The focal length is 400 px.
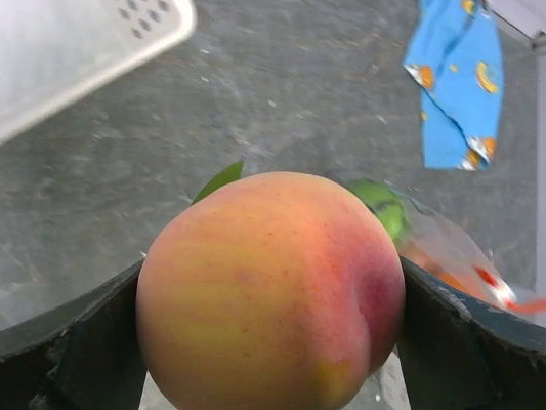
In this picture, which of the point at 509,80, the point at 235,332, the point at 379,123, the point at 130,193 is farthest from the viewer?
the point at 509,80

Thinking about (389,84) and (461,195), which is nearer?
(389,84)

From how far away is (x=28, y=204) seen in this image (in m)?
0.271

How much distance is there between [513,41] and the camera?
0.703 metres

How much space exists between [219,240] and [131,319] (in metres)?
0.042

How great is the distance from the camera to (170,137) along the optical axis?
33.0 centimetres

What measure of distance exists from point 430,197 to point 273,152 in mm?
270

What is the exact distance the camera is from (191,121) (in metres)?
0.341

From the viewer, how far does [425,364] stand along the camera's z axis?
0.352 feet

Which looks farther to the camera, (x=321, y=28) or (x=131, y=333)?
(x=321, y=28)

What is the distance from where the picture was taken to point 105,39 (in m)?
0.298

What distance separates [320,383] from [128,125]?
0.272m

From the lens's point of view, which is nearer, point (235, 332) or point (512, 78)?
point (235, 332)

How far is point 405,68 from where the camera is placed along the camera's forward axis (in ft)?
1.684

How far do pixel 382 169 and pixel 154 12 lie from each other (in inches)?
12.56

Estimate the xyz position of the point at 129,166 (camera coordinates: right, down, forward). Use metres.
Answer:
(-0.111, -0.030, 0.311)

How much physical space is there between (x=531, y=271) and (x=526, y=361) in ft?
2.670

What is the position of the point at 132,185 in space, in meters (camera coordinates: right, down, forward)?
(-0.109, -0.015, 0.311)

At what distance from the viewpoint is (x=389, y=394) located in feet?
1.581

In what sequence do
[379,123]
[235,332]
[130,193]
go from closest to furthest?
[235,332], [130,193], [379,123]

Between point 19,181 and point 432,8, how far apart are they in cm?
53.8

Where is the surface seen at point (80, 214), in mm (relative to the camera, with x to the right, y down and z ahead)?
(-139, 7, 289)

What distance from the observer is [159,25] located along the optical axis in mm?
262
